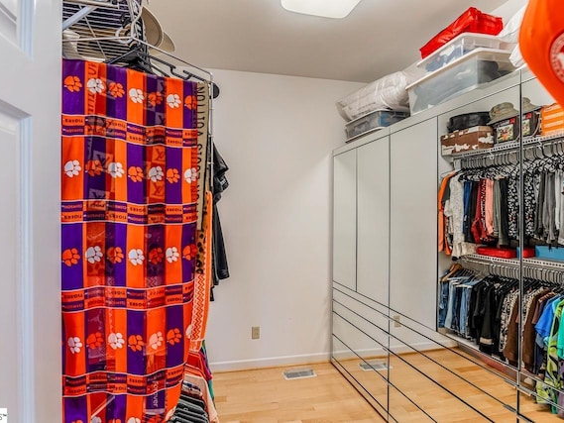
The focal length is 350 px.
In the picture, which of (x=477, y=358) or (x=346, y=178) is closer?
(x=477, y=358)

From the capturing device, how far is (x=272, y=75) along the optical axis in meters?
3.20

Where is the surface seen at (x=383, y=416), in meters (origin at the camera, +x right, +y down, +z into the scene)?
(0.69, 1.40, 2.41)

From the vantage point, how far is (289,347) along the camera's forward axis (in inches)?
129

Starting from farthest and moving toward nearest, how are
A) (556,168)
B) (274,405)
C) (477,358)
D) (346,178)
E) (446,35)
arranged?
(346,178) > (274,405) > (446,35) > (477,358) > (556,168)

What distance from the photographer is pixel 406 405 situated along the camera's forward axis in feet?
7.32

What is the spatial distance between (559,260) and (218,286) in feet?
8.03

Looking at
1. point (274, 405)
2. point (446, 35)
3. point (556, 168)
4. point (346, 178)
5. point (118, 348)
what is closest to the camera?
point (118, 348)

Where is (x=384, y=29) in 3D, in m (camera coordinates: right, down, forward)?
(0.67, -1.20, 2.33)

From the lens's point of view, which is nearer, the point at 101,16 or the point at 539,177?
the point at 101,16

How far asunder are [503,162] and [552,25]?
1119 millimetres

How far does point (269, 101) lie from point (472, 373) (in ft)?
8.37

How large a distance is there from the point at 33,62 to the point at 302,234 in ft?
9.18

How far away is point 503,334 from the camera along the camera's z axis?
1.52 metres

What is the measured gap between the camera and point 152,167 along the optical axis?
1013mm

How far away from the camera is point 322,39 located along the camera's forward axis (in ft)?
8.15

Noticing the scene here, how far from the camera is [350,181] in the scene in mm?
3028

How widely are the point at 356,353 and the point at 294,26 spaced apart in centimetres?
254

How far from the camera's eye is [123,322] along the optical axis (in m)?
0.96

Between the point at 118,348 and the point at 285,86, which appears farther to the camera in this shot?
the point at 285,86

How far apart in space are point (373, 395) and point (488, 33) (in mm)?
2430

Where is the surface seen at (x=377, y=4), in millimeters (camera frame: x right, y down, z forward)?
(548, -1195, 2039)

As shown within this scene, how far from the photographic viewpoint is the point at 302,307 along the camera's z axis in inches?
130
